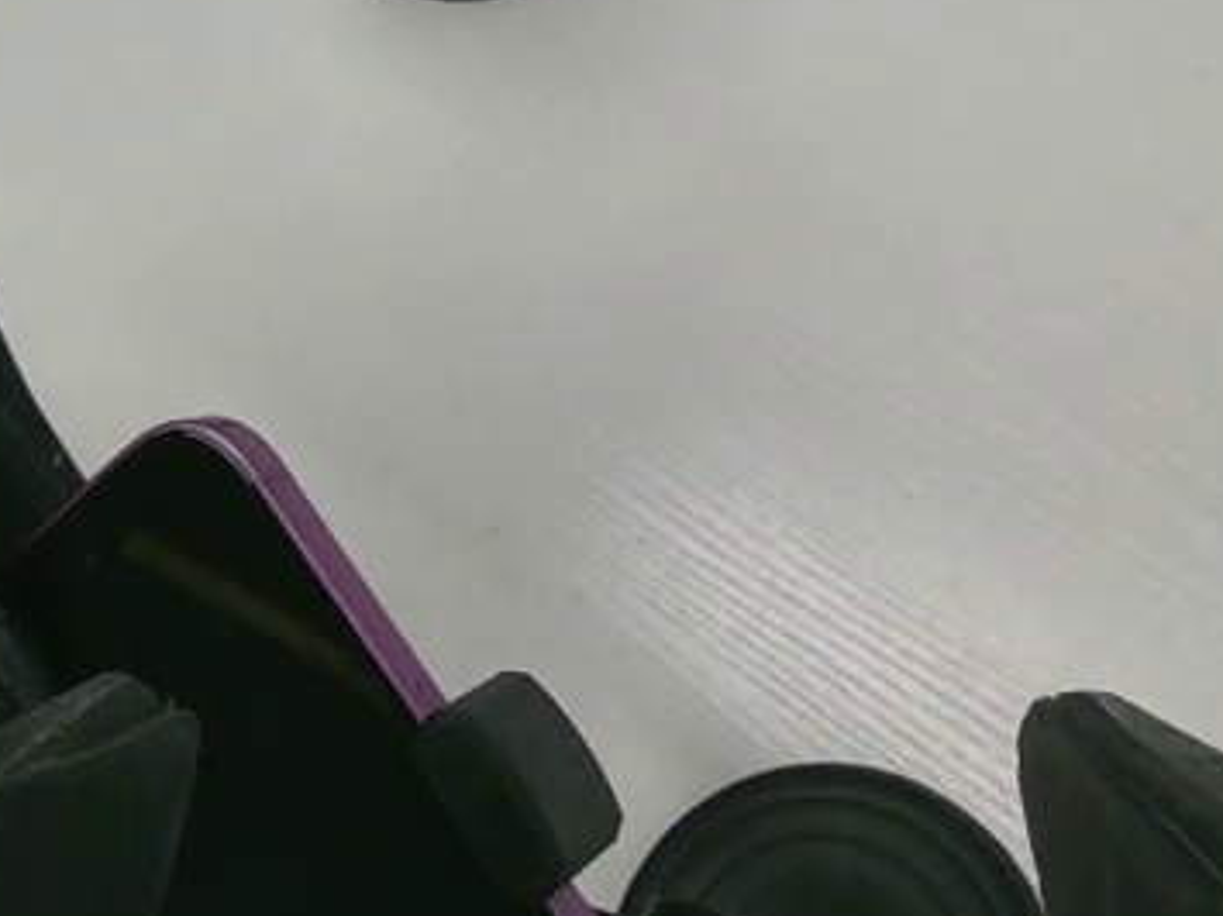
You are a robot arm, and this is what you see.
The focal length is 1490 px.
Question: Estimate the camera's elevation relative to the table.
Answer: It's 0.391 metres up.

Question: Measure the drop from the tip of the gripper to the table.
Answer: I'd estimate 0.251 metres.

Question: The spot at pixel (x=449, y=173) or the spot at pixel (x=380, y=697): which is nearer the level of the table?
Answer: It's the spot at pixel (x=449, y=173).

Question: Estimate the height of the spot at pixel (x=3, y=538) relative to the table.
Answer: It's 0.235 metres up.

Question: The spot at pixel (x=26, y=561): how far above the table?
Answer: It's 0.236 metres up.

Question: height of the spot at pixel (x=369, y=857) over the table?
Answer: Its height is 0.221 metres.

